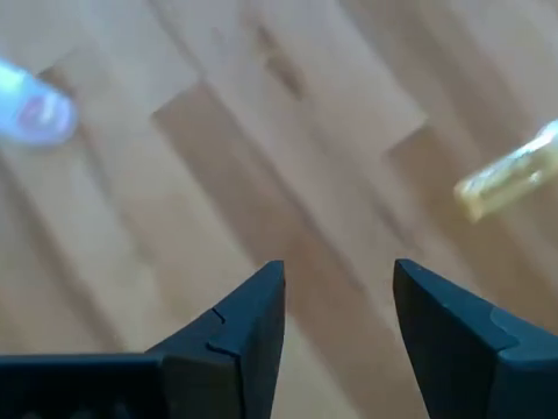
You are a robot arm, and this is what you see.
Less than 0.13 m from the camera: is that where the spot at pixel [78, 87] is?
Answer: no
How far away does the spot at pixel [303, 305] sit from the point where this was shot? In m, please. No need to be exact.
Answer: about 0.22 m
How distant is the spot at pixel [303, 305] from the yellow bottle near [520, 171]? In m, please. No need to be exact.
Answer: about 0.15 m
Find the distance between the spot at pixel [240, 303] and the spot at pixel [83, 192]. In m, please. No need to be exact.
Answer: about 0.20 m
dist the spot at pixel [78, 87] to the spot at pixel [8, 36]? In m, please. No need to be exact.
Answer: about 0.06 m
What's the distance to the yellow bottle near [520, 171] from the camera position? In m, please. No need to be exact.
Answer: about 0.21 m
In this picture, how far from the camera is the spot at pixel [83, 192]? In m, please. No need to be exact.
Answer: about 0.24 m
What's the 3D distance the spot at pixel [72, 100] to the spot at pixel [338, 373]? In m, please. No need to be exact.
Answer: about 0.23 m
